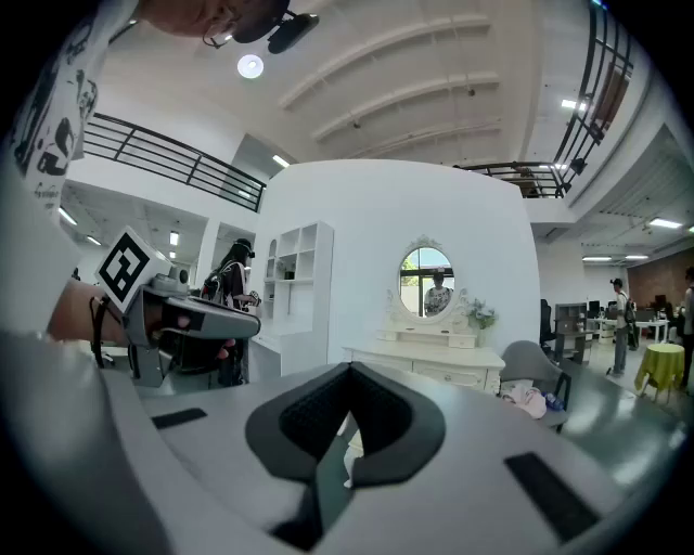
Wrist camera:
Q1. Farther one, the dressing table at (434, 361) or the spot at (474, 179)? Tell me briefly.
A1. The spot at (474, 179) is deeper.

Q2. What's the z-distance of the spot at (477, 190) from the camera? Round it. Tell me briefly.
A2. It's about 4ft away.

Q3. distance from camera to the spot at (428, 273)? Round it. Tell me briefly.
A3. Somewhere near 4ft.

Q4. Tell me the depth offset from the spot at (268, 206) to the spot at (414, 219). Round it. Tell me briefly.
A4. Just about -5ft.

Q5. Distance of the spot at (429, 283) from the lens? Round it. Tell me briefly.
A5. The depth is 4ft.

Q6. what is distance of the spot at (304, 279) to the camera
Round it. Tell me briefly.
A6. Approximately 6ft.

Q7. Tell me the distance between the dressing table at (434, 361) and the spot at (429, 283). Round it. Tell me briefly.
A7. I'd say 2ft.

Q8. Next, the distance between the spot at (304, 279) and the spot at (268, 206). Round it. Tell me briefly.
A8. Around 8ft.

